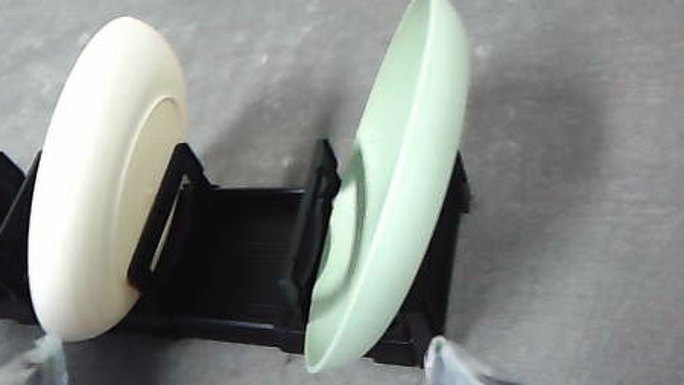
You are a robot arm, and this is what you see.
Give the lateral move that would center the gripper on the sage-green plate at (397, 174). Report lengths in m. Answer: 0.055 to the right
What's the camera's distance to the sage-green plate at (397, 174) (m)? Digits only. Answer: 0.253
